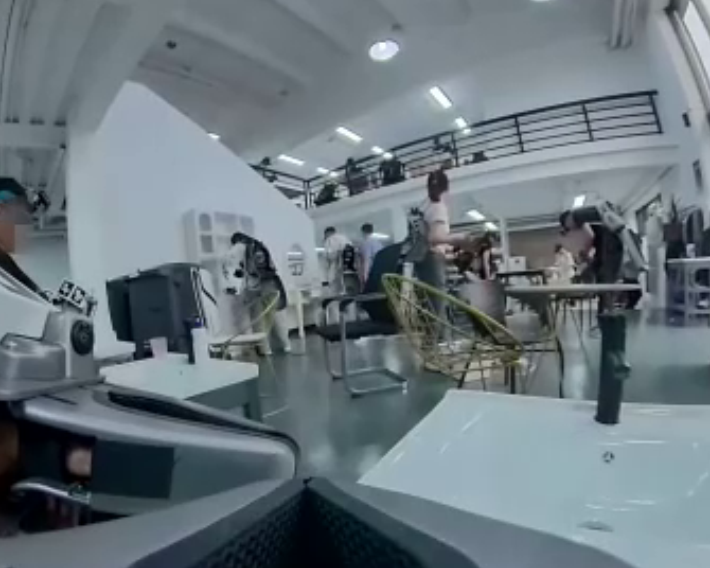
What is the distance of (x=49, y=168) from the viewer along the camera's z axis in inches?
101.74

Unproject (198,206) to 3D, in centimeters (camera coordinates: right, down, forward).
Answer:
(-192.5, -100.9, 367.0)

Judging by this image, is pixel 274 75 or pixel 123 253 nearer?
pixel 123 253

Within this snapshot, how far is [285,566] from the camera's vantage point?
7.4 cm

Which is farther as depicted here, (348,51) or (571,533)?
(348,51)

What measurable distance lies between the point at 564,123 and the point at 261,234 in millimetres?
5278

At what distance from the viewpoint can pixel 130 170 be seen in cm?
288.6

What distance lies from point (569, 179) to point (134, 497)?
21.167 feet

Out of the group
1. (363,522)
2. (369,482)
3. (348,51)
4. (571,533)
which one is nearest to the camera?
(363,522)

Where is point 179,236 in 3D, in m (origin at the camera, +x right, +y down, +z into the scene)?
(-2.029, -0.600, 3.383)

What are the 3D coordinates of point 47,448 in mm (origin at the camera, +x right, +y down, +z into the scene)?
(-98, 51, 66)

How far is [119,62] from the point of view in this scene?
1500 millimetres

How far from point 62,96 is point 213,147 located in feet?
7.442

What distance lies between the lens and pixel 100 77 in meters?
1.555

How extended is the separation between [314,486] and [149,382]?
1.019m

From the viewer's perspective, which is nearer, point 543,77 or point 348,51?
point 543,77

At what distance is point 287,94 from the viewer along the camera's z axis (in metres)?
6.502

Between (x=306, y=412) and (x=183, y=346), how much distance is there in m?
1.180

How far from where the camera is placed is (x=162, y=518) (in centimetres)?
5.7

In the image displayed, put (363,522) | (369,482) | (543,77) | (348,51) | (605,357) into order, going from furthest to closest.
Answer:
(348,51) → (543,77) → (605,357) → (369,482) → (363,522)

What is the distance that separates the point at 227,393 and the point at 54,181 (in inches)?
147.08

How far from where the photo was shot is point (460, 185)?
18.756ft

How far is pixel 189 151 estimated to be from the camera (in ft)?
11.956
